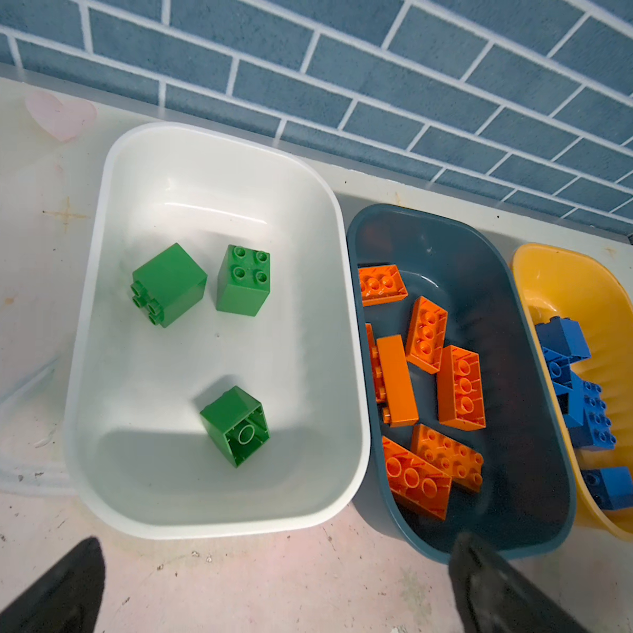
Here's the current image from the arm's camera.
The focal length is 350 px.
<question>I want to know how far the square green brick at (234, 416) is from the camera. Use mm.</question>
<answer>Approximately 227mm.</answer>
<question>Quick check: width of the white tub at (206, 190)? Use mm.</question>
<answer>Approximately 165mm.</answer>
<question>Tell me how far it is between the square green brick at (234, 416) and the yellow tub at (568, 286). Use mm.</question>
<answer>Approximately 391mm.</answer>
<question>The white tub at (206, 190) length? Use mm.</question>
<answer>Approximately 244mm.</answer>
